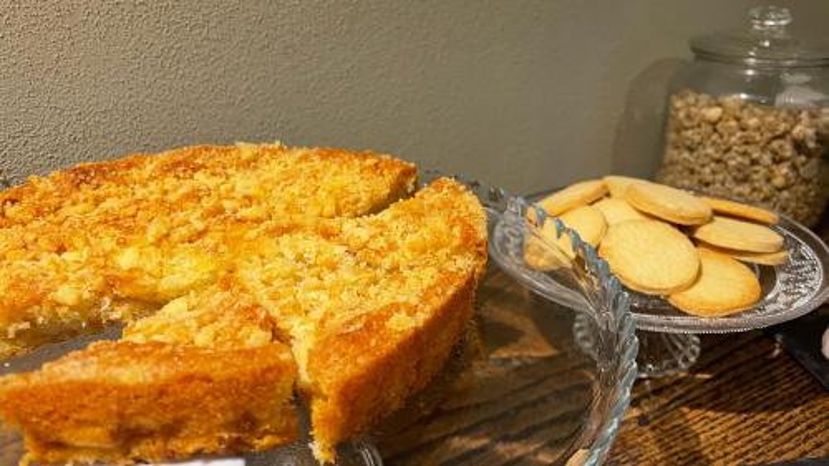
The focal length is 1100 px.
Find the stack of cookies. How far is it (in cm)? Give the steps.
Location: (667, 242)
Endpoints: (531, 213), (783, 262)
Apparent size = √((783 - 531)² + (262 - 213)²) = 257 px
Physical size ≈ 16.7 cm
Depth = focal length · physical size / apparent size = 1100 · 16.7 / 257 = 71.5 cm
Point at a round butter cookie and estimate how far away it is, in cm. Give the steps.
Location: (650, 256)
Endpoints: (602, 239), (697, 272)
Apparent size = √((697 - 602)² + (272 - 239)²) = 101 px
Physical size ≈ 6.3 cm
Depth = focal length · physical size / apparent size = 1100 · 6.3 / 101 = 68.6 cm
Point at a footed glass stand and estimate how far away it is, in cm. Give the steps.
Location: (652, 349)
Endpoints: (574, 330), (698, 357)
Apparent size = √((698 - 574)² + (357 - 330)²) = 127 px
Physical size ≈ 8.2 cm
Depth = focal length · physical size / apparent size = 1100 · 8.2 / 127 = 71.0 cm
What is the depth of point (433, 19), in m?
0.747
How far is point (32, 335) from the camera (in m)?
0.581
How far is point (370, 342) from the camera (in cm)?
53.9
